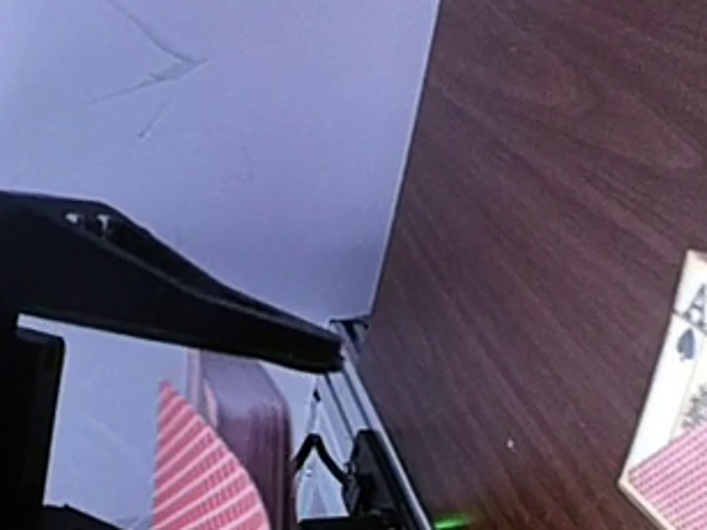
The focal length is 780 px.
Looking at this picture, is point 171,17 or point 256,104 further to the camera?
point 256,104

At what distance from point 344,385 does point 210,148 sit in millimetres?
216

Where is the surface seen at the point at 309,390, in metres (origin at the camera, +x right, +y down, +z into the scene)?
(-0.039, 0.112, 0.694)

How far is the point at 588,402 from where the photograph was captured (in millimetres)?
329

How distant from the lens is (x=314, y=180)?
0.581m

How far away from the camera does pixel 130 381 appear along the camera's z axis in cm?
63.9

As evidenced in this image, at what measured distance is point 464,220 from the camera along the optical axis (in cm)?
44.6

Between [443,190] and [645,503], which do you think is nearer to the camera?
[645,503]

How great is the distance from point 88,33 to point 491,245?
0.294 metres

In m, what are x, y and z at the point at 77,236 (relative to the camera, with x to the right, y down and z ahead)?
(-0.053, -0.006, 0.145)

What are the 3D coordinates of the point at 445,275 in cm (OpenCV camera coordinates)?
(5.5, 0.6, 46.6)

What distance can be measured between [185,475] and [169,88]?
420 millimetres

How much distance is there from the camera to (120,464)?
0.679m

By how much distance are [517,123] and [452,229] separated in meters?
0.089

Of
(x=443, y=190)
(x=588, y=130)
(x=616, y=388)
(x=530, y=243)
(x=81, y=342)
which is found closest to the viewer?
(x=616, y=388)

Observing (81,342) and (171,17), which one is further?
(81,342)

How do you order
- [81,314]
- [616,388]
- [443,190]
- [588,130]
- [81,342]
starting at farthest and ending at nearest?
[81,342] > [443,190] > [588,130] > [616,388] > [81,314]

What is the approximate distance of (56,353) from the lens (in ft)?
0.642

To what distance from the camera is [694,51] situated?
0.270m

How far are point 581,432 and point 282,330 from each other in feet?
0.710

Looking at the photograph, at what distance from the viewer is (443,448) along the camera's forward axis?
458 mm

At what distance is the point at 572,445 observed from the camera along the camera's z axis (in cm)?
33.8

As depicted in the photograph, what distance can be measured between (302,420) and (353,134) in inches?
11.06
